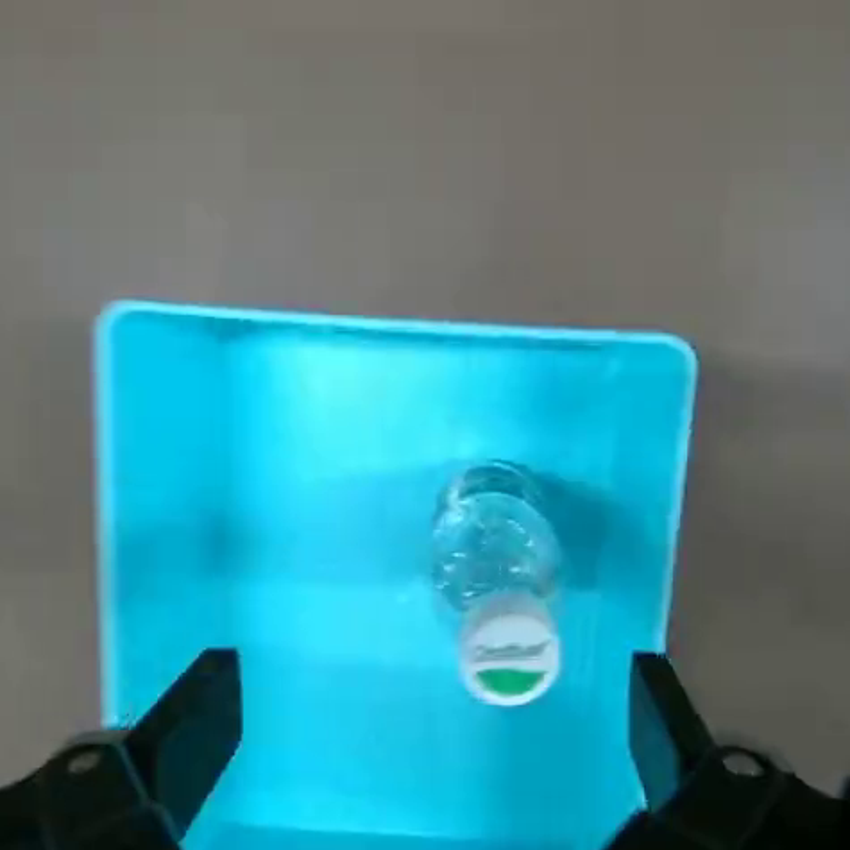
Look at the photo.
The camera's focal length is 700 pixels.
- in this photo, which way does the blue tray at (280, 448) have to slide to end up at the lid: right or left?
- Right
- When the blue tray at (280, 448) is moved over to the lid, does it end up farther from the camera or closer to it?
- Closer
- Starting at the blue tray at (280, 448) in the picture, would you move down or up to reach the lid?
- Down
